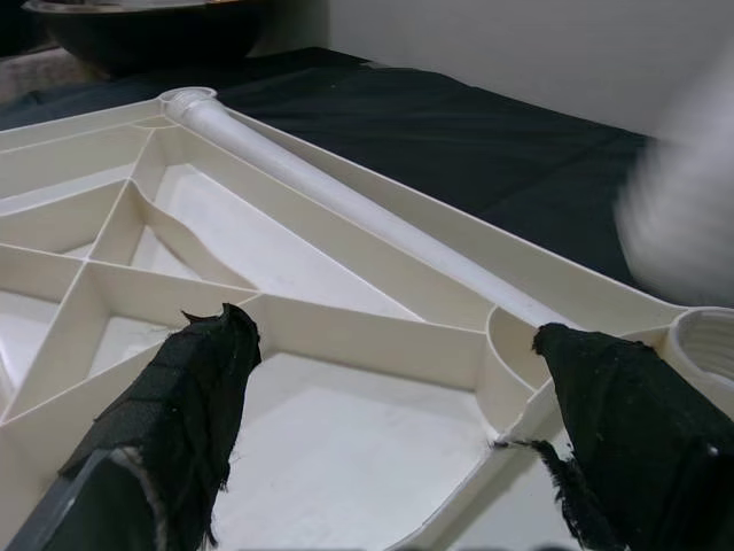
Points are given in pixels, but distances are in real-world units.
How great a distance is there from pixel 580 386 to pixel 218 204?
0.990 ft

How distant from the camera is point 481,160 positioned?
421mm

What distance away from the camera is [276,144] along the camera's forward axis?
36.3 cm

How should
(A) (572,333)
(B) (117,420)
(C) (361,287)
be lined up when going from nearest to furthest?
(B) (117,420), (A) (572,333), (C) (361,287)

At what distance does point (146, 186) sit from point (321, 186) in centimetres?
14.4

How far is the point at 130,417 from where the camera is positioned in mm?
64

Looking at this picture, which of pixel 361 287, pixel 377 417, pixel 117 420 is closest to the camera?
pixel 117 420

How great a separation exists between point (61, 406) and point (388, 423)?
0.124m

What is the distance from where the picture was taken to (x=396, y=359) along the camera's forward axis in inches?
8.03

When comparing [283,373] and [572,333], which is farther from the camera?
[283,373]

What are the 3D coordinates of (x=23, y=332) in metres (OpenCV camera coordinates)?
(-0.172, 0.027, 0.233)

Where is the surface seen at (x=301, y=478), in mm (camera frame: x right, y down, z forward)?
(-25, 74, 173)

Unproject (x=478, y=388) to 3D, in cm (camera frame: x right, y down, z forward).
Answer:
(4.5, 4.6, 19.5)

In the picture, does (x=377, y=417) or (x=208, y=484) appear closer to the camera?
(x=208, y=484)

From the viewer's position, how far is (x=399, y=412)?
19.3 centimetres

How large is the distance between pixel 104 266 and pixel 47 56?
876 millimetres

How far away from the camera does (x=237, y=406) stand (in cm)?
9.1

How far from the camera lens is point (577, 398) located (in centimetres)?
8.7

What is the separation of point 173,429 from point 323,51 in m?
0.852

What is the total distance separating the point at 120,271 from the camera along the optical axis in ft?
0.757

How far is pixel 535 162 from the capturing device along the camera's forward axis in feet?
1.362

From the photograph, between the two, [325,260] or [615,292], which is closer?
[615,292]

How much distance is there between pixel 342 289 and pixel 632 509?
0.646 feet
